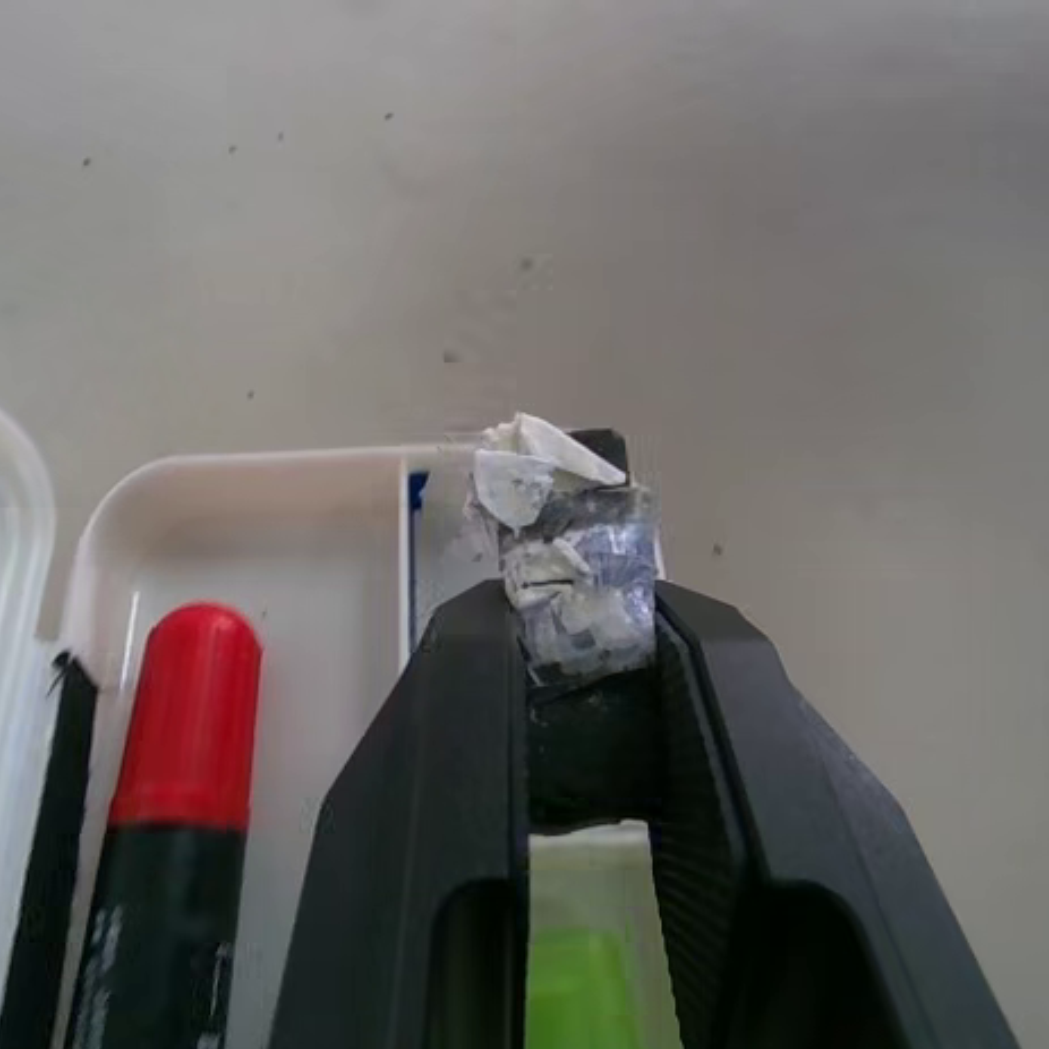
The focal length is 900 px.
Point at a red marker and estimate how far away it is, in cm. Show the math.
Position in the image: (150, 998)
Edges: (104, 838), (242, 865)
Size in the image = sqrt((242 - 104)^2 + (865 - 838)^2) = 141 px
True size ≈ 1.8 cm
Depth = focal length * true size / size in the image = 900 * 1.8 / 141 = 11.5 cm
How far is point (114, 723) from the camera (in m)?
0.13
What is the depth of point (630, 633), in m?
0.08
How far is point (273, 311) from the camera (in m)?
0.17
